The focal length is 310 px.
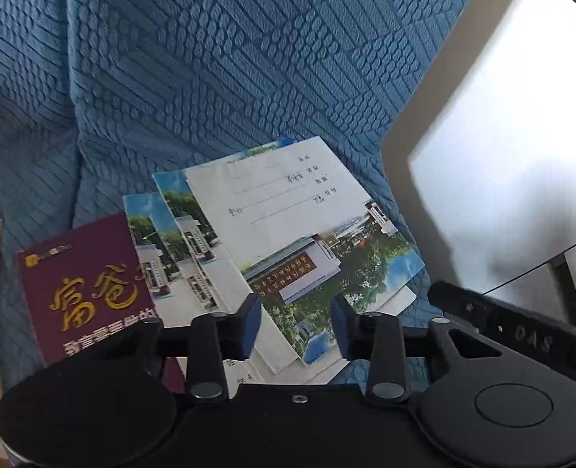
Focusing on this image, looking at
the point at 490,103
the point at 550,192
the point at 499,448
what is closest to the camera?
the point at 499,448

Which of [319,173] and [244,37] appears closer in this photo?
[244,37]

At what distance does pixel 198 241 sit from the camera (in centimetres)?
24.0

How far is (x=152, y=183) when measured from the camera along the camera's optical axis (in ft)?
0.88

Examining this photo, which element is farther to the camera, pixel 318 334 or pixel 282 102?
pixel 282 102

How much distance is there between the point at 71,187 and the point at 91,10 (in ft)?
0.53

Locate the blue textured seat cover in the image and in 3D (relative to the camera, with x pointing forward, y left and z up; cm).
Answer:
(201,72), at (23.9, 7.7, 14.0)

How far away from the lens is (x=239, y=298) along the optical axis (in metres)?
0.23

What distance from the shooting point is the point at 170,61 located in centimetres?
21.9

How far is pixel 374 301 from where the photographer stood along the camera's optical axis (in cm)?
26.4

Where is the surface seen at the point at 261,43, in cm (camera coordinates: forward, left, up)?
(23.6, 2.4, 16.6)

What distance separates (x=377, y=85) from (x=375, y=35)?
0.07 metres

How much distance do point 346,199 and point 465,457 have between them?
284mm

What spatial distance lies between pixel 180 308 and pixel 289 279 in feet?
0.29

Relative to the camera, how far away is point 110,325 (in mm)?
191

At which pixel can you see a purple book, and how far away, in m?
(89, 287), 0.198 m

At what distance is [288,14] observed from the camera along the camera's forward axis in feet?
0.72

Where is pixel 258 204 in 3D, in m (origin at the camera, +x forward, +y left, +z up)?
(0.275, 0.026, 0.026)

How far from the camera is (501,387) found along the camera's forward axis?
5.1 cm

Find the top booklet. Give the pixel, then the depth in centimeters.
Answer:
[313, 233], 27.8 centimeters
